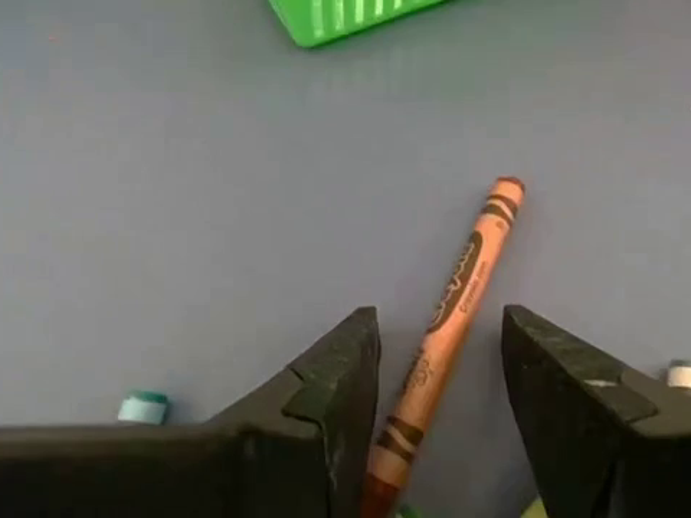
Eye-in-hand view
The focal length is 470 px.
In this image, the depth of the orange crayon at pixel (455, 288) is roughly 10.9 cm.
The lateral and vertical move bringing the gripper in line with the orange crayon is 0.4 cm to the right and 1.1 cm up.
